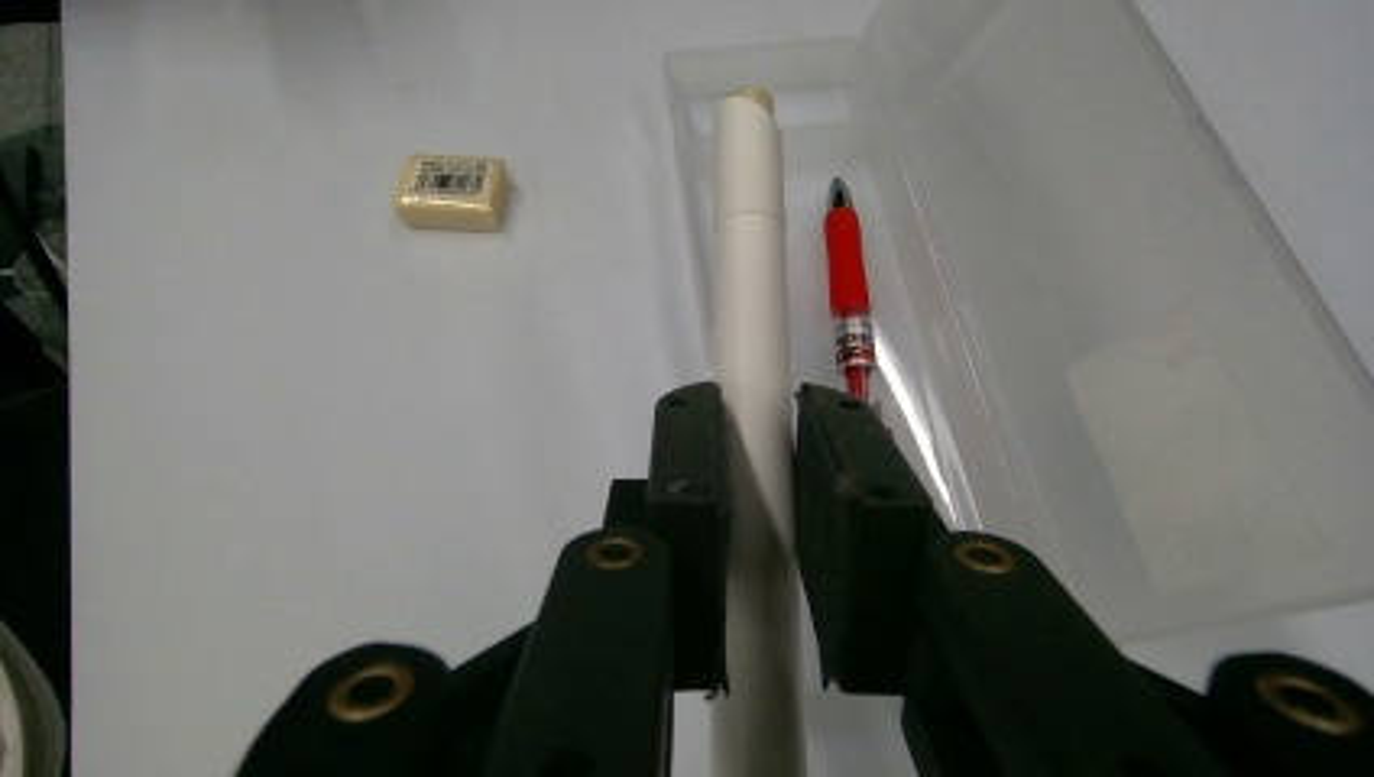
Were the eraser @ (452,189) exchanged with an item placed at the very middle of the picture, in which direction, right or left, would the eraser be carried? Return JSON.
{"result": "right"}
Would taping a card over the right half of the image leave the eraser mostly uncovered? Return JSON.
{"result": "yes"}
